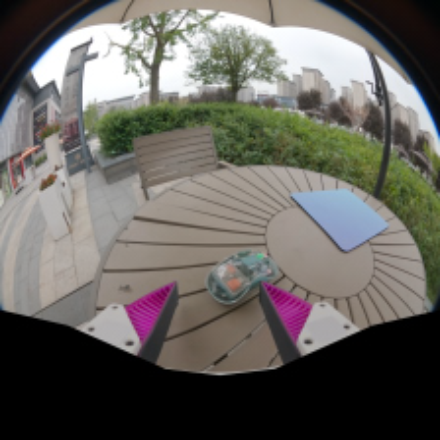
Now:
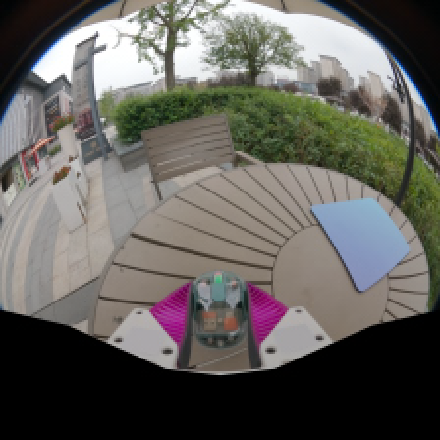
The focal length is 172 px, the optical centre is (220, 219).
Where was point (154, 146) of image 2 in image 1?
[144, 153]
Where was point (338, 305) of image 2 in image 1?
[327, 261]
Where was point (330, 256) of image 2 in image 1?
[312, 227]
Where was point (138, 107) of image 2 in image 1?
[123, 119]
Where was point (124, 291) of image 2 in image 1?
[130, 262]
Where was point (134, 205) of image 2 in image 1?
[118, 216]
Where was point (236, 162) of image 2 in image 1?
[221, 167]
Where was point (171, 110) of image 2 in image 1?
[155, 124]
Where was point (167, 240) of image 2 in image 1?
[169, 219]
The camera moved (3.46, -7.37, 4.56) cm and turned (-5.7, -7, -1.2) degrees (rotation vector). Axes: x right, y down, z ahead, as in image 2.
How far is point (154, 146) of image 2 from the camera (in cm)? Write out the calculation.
Match in image 1: (144, 153)
Lens distortion: too large to triangulate
Estimated depth ≈ 78.1 cm
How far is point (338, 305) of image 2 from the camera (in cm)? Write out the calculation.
Match in image 1: (327, 261)
Lens distortion: too large to triangulate
Estimated depth ≈ 17.9 cm
